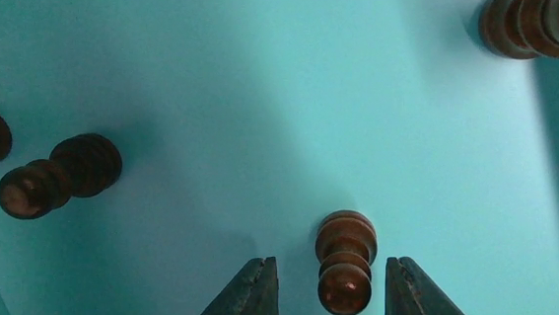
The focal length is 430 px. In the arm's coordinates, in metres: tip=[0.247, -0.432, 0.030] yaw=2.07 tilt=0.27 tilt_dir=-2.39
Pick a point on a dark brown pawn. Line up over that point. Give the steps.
Dark brown pawn: at (344, 271)
Where the gripper would land: (330, 280)
Offset right in the picture ~ 0.004 m
Offset up in the picture ~ 0.007 m
Picture right, in the arm's axes = (cos(yaw), sin(yaw)) = (cos(2.07), sin(2.07)) = (-0.479, 0.878)
Picture up, in the arm's axes = (-sin(yaw), cos(yaw)) = (-0.878, -0.479)
Move = offset right * picture right + offset up * picture up = 0.004 * (-0.479, 0.878) + 0.007 * (-0.878, -0.479) = (-0.008, 0.000) m
New position = tip + move = (0.247, -0.432) + (-0.008, 0.000) = (0.239, -0.432) m
Length of the move = sqrt((-0.008)**2 + 0.000**2) = 0.008 m
Lined up before the move (within 0.02 m)? 0.008 < 0.02, so yes
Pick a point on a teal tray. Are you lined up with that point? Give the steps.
Teal tray: at (455, 187)
Where the gripper would land: (330, 280)
Offset right in the picture ~ 0.031 m
Offset up in the picture ~ 0.016 m
Picture right, in the arm's axes = (cos(yaw), sin(yaw)) = (cos(2.07), sin(2.07)) = (-0.479, 0.878)
Picture up, in the arm's axes = (-sin(yaw), cos(yaw)) = (-0.878, -0.479)
Move = offset right * picture right + offset up * picture up = 0.031 * (-0.479, 0.878) + 0.016 * (-0.878, -0.479) = (-0.029, 0.020) m
New position = tip + move = (0.247, -0.432) + (-0.029, 0.020) = (0.218, -0.412) m
Length of the move = sqrt((-0.029)**2 + 0.020**2) = 0.035 m
Lined up (within 0.02 m)? 0.035 >= 0.02, so no
